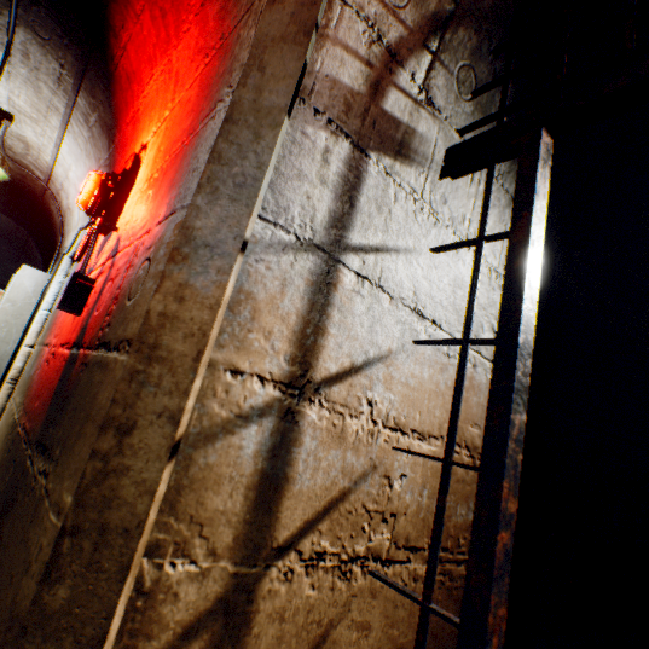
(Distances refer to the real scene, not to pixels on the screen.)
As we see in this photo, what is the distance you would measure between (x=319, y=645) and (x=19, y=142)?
15.2ft

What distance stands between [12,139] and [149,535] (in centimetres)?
448

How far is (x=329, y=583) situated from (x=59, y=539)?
1.87 ft

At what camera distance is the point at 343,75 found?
39.1 inches

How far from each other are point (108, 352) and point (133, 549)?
431 mm

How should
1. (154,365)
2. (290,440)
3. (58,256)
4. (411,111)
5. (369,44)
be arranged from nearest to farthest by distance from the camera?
(154,365) < (290,440) < (369,44) < (411,111) < (58,256)

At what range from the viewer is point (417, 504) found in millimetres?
1122

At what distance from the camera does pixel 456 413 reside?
3.18 feet

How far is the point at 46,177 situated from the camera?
3.82 metres

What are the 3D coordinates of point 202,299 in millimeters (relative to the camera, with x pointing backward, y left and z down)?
(-743, 240, -50)

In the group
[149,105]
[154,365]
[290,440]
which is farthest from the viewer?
[149,105]

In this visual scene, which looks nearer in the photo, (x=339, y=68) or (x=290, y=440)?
(x=290, y=440)

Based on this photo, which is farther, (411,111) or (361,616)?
(411,111)

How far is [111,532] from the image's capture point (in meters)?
0.63

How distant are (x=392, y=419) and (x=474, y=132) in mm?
1054

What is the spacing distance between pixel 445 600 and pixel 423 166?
4.32 feet

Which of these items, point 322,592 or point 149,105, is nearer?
point 322,592

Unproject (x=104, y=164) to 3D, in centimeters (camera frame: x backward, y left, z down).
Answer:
(-261, 155, -112)

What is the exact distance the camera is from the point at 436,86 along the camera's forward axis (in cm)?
124

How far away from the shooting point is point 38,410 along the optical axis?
1.32 meters

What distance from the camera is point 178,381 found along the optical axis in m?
0.70

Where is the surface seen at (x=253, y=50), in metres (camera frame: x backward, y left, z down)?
(-0.92, 0.18, -0.67)

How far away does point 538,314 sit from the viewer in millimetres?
1757
